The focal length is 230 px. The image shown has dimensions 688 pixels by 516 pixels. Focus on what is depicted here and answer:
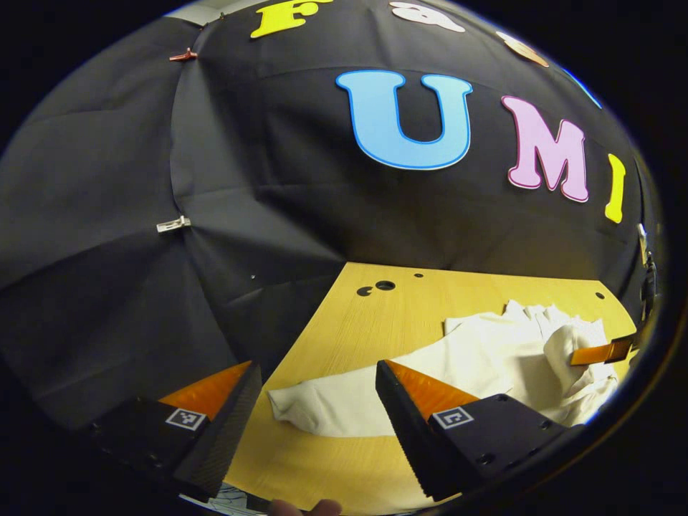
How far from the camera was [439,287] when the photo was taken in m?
0.59

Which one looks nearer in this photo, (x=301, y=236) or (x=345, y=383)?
(x=345, y=383)

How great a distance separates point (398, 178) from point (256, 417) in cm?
63.0

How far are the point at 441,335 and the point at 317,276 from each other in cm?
43.0

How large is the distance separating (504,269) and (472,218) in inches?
9.15

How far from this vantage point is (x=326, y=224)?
2.135ft

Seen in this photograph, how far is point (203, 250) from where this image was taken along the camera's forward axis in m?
0.53

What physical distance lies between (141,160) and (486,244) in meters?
0.96

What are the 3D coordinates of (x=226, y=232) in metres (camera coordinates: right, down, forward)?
(-0.314, -0.080, 0.557)

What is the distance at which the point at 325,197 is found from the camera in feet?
1.97

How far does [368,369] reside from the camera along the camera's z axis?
331 mm

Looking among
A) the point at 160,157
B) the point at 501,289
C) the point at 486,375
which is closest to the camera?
the point at 486,375

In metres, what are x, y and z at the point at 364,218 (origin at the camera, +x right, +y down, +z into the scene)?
(0.058, -0.123, 0.631)

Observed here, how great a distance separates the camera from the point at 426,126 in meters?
0.44

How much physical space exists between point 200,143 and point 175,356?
655 millimetres

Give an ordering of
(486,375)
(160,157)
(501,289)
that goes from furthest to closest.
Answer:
1. (501,289)
2. (160,157)
3. (486,375)

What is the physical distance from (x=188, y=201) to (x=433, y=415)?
0.66 m

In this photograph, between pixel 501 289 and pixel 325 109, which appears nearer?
pixel 325 109

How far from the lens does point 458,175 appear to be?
1.644 ft

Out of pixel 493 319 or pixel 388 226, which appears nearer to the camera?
pixel 493 319

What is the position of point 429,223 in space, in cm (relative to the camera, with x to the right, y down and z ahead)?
(24.3, -10.9, 61.1)

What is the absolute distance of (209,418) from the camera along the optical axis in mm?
60

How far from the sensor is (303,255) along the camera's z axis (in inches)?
26.55
